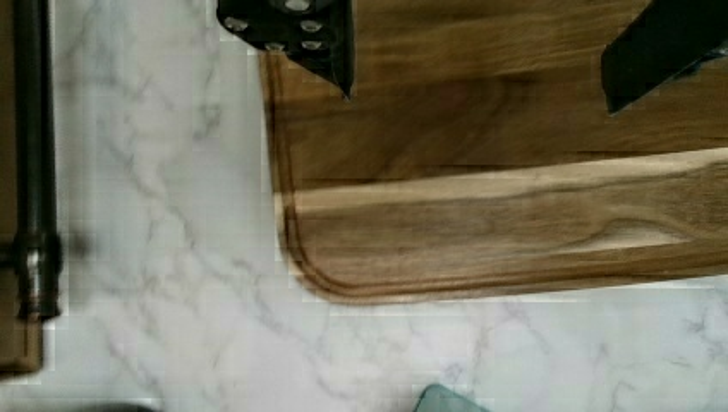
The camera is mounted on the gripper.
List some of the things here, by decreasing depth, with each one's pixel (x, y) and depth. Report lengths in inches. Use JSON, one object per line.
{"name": "wooden tray", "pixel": [476, 151], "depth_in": 15.2}
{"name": "wooden cutting board", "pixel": [21, 345], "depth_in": 14.8}

